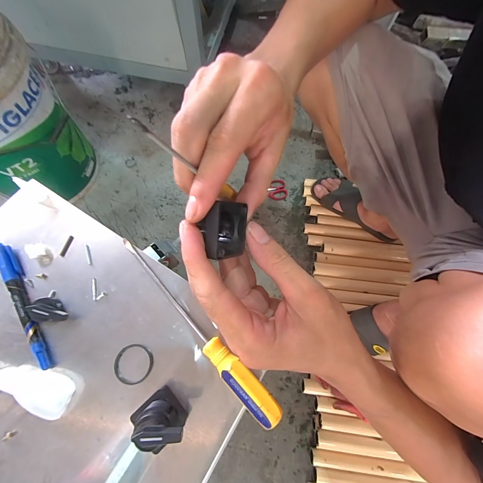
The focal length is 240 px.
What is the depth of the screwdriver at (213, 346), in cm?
23.1
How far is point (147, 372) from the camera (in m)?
0.224
